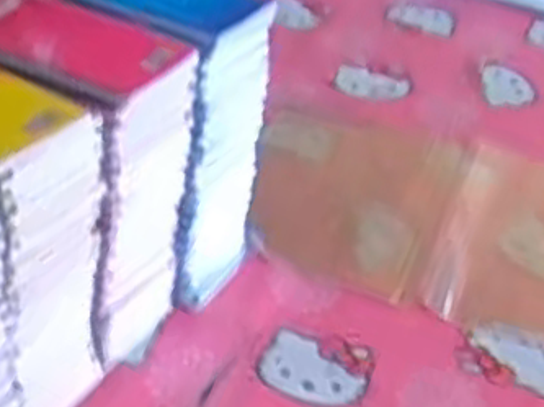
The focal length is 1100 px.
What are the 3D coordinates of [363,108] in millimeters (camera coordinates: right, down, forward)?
(93, -97, 1159)

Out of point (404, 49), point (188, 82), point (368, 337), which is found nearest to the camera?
point (188, 82)

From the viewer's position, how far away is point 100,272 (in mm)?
729

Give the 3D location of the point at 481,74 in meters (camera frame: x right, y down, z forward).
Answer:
(0.237, -0.147, 1.308)

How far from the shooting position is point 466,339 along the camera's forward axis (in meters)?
0.862

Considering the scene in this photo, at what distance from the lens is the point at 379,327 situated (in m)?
0.867

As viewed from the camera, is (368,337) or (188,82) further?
(368,337)

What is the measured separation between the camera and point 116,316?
2.548 feet

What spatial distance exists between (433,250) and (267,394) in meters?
0.584

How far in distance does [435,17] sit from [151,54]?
0.766m

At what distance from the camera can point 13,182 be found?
59.1 centimetres

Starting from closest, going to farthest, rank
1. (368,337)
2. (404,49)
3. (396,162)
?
(368,337) < (396,162) < (404,49)

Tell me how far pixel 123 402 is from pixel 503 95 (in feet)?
2.249

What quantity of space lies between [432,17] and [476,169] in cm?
32.4

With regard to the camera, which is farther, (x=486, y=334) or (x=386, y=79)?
(x=386, y=79)

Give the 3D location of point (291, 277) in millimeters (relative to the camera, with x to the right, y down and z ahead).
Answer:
(16, 60, 906)

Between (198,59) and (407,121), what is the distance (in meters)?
0.468

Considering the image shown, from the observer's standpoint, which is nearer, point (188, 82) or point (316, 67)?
point (188, 82)

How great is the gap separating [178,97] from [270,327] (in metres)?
0.215

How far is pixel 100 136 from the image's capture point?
0.653 metres

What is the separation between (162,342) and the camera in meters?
0.832

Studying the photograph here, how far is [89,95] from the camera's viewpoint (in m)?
0.658

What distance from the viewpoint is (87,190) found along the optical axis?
2.180 ft
